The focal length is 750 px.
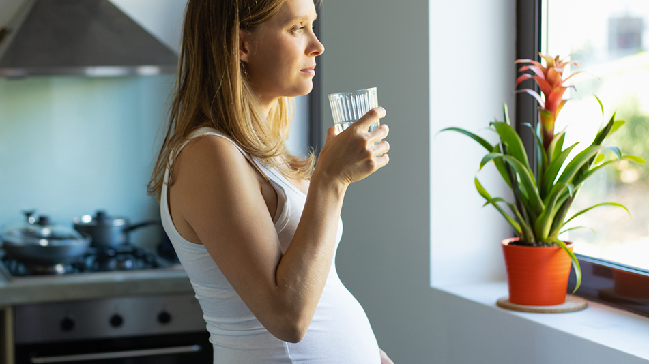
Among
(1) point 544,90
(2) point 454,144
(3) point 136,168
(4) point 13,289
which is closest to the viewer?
(1) point 544,90

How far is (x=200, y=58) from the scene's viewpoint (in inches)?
43.5

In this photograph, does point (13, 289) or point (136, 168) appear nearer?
point (13, 289)

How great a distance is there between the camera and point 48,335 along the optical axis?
2.29m

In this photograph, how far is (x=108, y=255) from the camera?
107 inches

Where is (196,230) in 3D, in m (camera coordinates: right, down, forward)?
(-0.17, 0.06, 1.00)

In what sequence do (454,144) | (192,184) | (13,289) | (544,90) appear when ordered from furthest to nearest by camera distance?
1. (13,289)
2. (454,144)
3. (544,90)
4. (192,184)

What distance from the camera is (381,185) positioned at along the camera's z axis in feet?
6.61

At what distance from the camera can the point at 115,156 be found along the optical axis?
2991 mm

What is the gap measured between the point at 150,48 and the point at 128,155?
61 centimetres

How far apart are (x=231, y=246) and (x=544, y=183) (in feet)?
2.52

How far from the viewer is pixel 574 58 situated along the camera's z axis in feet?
5.71

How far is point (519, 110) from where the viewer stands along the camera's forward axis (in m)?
1.87

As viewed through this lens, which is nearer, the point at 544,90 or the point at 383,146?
the point at 383,146

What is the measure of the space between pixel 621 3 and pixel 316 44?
0.80m

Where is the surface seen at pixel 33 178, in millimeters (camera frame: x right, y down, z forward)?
(-1137, -15, 2876)

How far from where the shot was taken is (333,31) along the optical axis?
2231 mm

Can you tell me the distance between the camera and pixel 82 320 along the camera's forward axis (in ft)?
7.63

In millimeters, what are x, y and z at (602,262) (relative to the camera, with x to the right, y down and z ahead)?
(595, 174, 1650)

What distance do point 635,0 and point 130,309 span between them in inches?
66.5

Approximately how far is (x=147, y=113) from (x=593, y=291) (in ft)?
6.40

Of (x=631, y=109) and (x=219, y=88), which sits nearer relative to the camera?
(x=219, y=88)

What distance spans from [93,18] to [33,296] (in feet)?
3.19
